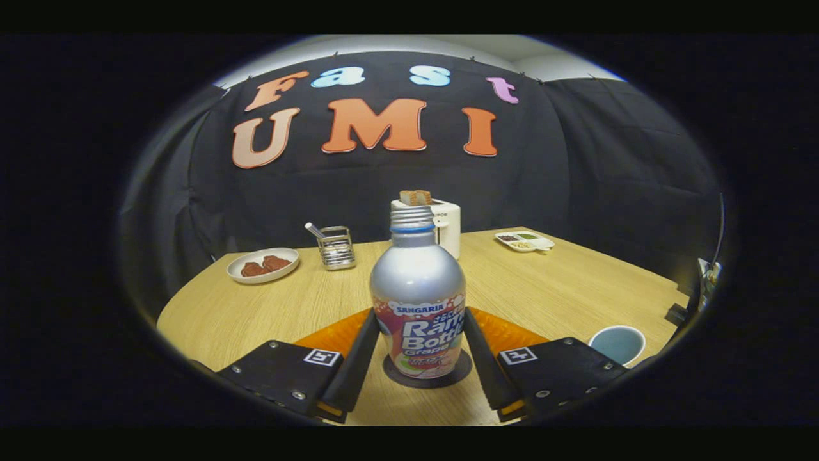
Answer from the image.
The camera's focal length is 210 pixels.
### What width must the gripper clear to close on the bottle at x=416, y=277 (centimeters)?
Around 5.5 cm.

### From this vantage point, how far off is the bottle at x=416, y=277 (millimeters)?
Around 108 mm.

